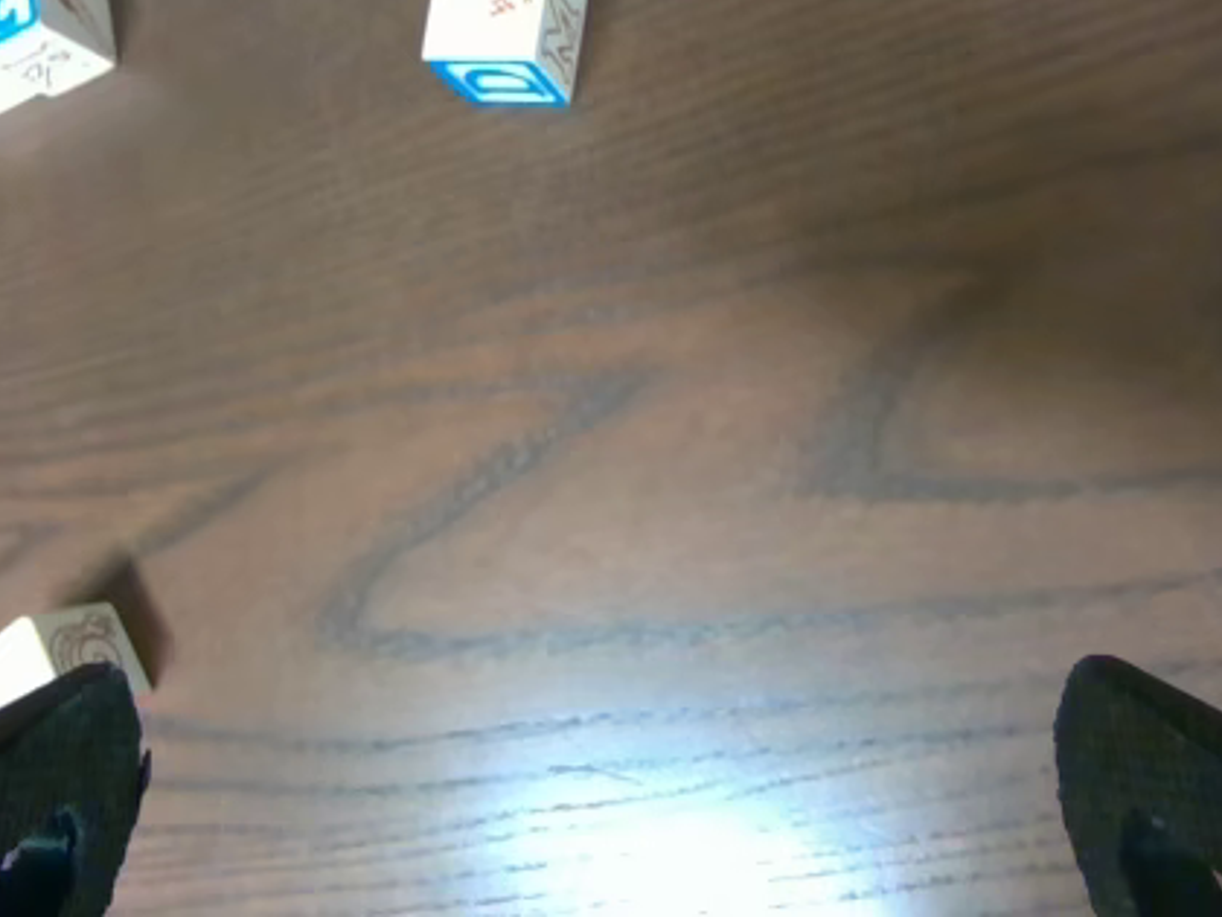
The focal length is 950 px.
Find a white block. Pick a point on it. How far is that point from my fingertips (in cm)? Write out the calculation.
Where the fingertips would meet: pixel (582, 735), depth ≈ 9.5 cm
White block: pixel (507, 18), depth ≈ 22.2 cm
Ahead = object depth - fingertip depth = 22.2 - 9.5 = 12.7 cm
Right of the fingertips ≈ -1.8 cm
Down from the fingertips ≈ -12.2 cm
Distance = sqrt(ahead^2 + right^2 + down^2) = sqrt(12.7^2 + (-1.8)^2 + (-12.2)^2) = 17.7 cm
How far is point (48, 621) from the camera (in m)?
0.25
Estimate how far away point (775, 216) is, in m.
0.23
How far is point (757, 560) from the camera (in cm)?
22.1
